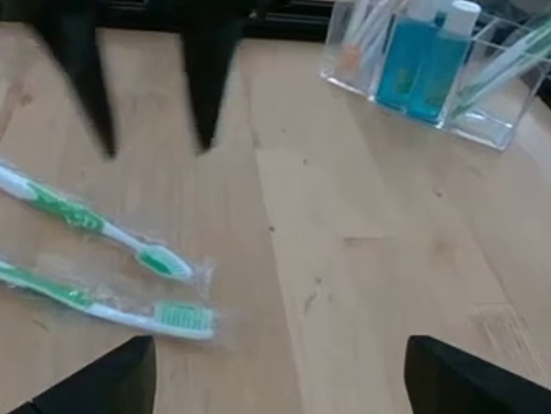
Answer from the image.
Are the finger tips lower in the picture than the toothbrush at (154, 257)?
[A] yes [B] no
[A]
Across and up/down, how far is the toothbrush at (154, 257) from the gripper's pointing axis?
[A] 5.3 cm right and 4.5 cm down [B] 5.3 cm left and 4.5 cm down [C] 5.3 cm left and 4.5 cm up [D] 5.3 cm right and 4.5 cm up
[B]
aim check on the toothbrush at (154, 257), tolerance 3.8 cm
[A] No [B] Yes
[A]
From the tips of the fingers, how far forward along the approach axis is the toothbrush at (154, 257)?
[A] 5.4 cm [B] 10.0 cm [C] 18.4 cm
[C]
